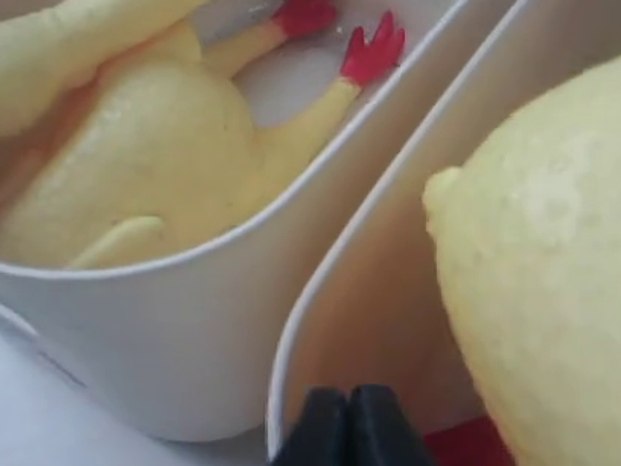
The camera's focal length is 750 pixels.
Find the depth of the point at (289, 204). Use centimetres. 15.8cm
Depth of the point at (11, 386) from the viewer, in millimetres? 291mm
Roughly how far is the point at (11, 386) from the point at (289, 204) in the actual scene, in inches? 7.2in
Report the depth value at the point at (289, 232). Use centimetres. 16.4cm
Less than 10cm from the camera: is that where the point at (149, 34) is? No
